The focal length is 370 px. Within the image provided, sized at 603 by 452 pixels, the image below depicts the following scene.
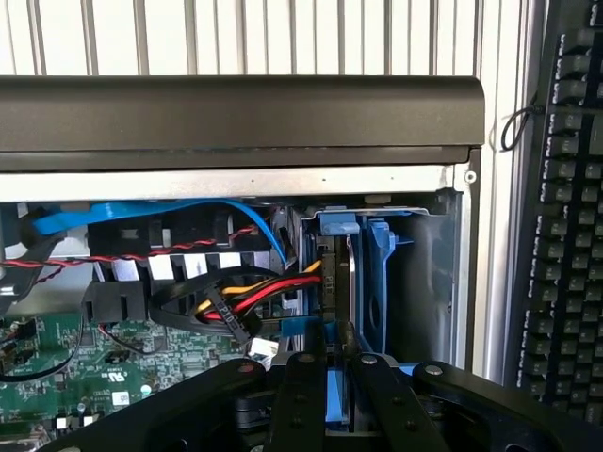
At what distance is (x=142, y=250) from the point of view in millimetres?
213

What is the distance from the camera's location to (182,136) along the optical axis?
0.465ft

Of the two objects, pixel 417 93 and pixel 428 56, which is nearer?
pixel 417 93

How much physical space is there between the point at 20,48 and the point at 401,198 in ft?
1.057

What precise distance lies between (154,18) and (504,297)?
0.396 metres

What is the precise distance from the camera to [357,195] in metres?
0.169

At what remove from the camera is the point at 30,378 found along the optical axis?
0.983 feet

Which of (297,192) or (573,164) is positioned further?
(573,164)

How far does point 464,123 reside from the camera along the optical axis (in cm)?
15.0

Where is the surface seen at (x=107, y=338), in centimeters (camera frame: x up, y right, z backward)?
(-9.0, -16.0, -30.4)

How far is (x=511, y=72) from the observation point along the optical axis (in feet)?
1.066

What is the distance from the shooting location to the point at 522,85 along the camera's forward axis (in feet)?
1.074

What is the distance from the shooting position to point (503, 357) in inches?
14.15

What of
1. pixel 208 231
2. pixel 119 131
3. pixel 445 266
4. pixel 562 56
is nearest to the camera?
pixel 119 131

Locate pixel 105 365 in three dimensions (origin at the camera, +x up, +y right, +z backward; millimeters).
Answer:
(-114, -164, -307)

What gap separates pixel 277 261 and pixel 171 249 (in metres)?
0.061

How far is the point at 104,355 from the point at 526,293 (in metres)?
0.370

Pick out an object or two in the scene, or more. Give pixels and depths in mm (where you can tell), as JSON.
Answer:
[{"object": "blue cable", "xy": [142, 212]}, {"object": "disk", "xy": [332, 282], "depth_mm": 170}, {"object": "keyboard", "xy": [564, 235], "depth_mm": 315}]
